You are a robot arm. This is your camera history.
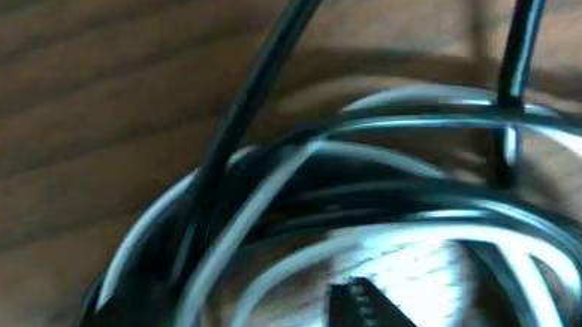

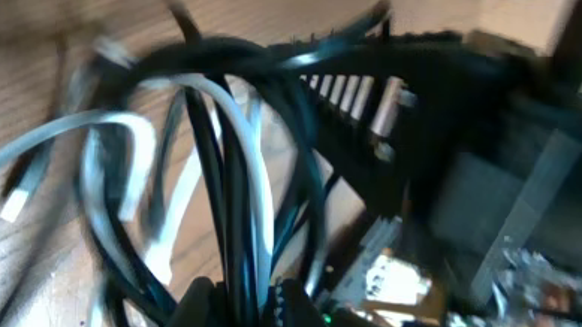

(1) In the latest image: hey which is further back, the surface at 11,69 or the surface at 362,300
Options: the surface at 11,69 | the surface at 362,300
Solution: the surface at 362,300
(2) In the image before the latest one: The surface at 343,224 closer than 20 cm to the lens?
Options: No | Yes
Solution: Yes
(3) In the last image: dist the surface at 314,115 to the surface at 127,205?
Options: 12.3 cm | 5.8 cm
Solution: 12.3 cm
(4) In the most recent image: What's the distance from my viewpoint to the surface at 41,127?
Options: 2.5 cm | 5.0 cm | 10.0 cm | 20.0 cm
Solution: 20.0 cm
